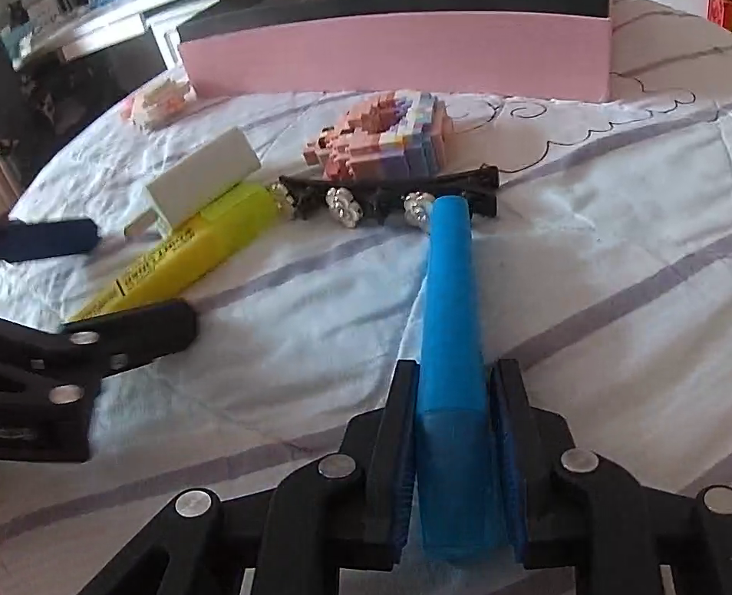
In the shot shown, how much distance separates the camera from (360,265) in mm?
159

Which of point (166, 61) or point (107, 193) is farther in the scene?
point (166, 61)

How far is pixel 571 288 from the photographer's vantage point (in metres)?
0.129

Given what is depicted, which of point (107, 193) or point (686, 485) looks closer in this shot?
point (686, 485)

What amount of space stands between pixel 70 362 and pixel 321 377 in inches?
2.91

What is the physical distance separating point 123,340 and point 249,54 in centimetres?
20.9

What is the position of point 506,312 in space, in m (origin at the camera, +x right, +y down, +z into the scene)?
(0.040, 0.005, 0.130)

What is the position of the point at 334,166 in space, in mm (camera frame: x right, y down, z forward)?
(-13, -51, 184)

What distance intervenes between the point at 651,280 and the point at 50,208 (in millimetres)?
328

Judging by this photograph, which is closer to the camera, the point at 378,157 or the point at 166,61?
the point at 378,157

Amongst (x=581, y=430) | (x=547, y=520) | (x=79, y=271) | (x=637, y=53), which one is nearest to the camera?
(x=547, y=520)

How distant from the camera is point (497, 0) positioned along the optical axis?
0.595 ft

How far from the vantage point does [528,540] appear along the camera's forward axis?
0.065m

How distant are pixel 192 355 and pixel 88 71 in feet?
6.520

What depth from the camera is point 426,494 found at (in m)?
0.086

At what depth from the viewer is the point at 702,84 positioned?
18.7 centimetres

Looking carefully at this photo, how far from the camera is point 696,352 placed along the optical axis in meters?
0.103

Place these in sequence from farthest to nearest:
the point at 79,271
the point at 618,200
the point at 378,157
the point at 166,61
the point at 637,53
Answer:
the point at 166,61 > the point at 637,53 > the point at 79,271 > the point at 378,157 > the point at 618,200

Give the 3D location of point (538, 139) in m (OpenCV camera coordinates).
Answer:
(0.072, -0.067, 0.182)

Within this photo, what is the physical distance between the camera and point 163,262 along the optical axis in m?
0.169

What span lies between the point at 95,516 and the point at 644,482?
0.150 meters

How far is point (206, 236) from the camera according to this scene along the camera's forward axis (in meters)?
0.174

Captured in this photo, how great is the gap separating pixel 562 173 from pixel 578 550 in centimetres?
14.0
